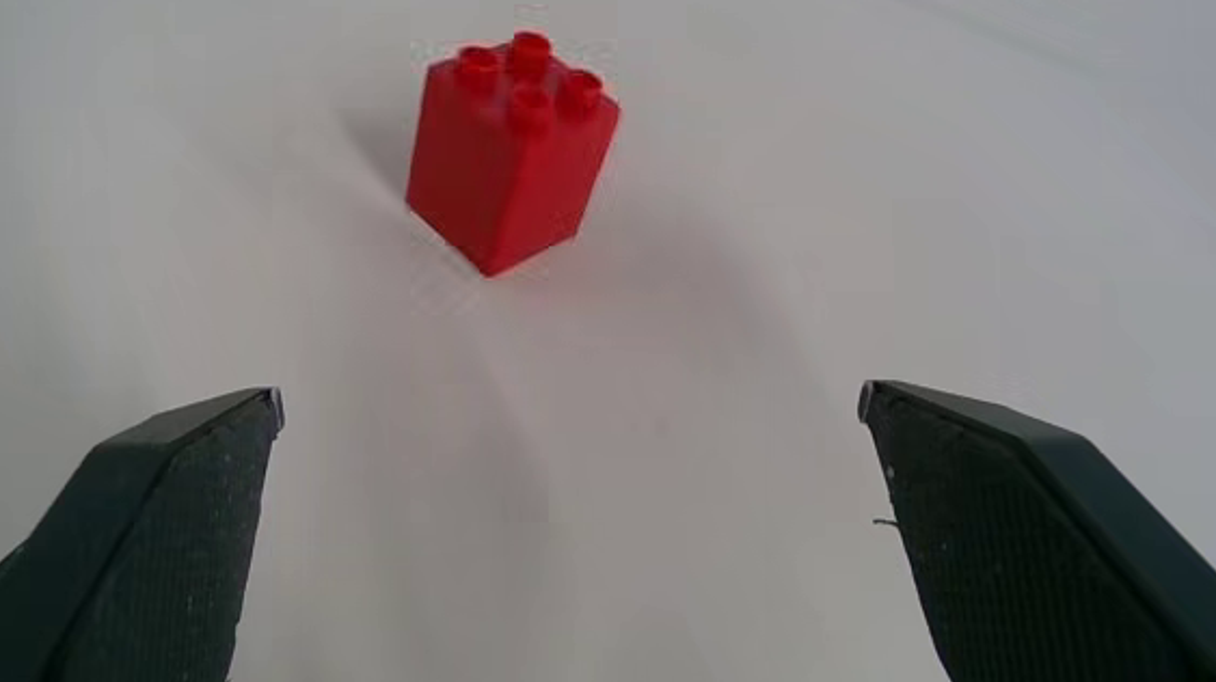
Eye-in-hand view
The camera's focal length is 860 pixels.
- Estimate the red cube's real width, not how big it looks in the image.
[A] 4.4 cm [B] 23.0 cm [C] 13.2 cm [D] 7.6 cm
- [A]
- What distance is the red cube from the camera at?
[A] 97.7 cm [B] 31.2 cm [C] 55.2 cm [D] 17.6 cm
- [D]
